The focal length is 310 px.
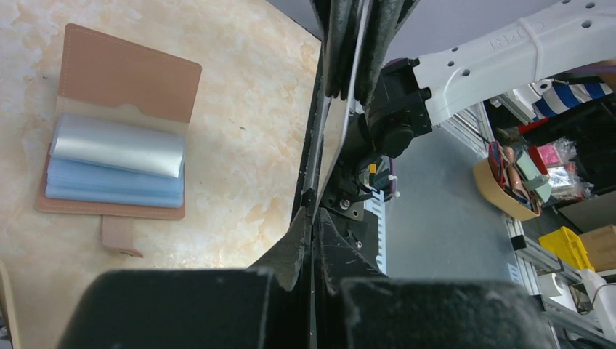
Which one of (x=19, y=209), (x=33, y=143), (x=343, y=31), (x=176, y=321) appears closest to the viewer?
(x=176, y=321)

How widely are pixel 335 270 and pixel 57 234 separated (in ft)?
0.794

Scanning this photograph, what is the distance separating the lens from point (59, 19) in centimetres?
29.7

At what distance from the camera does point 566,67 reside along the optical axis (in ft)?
0.993

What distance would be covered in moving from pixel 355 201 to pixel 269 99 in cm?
17.7

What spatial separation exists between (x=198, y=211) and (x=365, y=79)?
0.811ft

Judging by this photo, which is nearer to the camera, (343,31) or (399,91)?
(343,31)

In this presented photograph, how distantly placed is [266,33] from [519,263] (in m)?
0.664

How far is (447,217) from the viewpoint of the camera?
55.6 cm

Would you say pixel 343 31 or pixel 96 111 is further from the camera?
pixel 96 111

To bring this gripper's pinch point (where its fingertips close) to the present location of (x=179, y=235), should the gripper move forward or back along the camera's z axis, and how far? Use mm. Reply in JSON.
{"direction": "forward", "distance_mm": 126}

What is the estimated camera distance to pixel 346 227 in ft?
1.299

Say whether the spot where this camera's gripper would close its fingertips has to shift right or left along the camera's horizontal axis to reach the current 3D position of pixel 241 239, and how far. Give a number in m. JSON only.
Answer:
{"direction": "left", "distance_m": 0.071}

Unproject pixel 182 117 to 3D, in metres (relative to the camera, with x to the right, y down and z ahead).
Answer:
(-0.128, -0.056, 0.307)

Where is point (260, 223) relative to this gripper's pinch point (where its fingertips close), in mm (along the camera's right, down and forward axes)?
(-55, 32, 181)

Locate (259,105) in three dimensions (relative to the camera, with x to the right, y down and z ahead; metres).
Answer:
(-0.069, -0.089, 0.406)

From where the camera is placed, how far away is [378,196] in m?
0.469

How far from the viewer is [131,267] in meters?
0.243

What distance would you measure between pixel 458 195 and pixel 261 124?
1.419 feet

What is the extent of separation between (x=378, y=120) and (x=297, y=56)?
0.232 meters

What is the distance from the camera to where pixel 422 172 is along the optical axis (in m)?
0.574

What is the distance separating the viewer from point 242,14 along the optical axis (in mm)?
470

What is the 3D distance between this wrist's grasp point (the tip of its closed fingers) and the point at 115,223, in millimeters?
188

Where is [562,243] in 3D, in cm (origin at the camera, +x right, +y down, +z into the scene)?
(206.6, 57.3, 256.9)

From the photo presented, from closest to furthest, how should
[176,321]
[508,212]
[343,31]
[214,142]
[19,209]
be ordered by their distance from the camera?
[176,321] < [343,31] < [19,209] < [214,142] < [508,212]

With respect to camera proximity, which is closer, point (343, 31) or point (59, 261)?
point (343, 31)

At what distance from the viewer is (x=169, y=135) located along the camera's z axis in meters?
0.293
